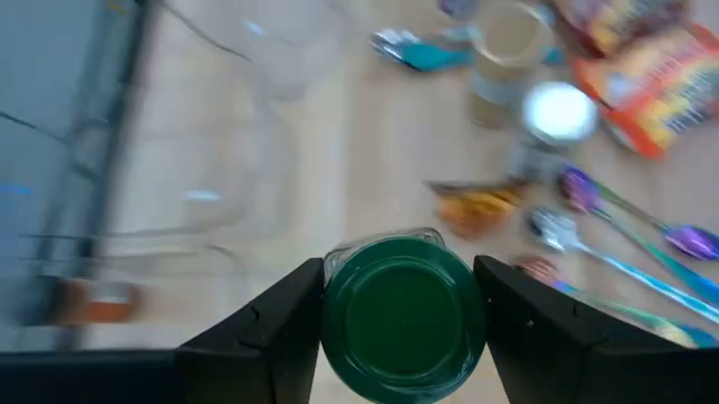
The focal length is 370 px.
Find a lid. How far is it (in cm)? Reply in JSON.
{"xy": [402, 315], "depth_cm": 9.1}
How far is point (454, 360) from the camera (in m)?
0.091
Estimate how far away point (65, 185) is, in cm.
43.9
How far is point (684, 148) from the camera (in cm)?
35.8
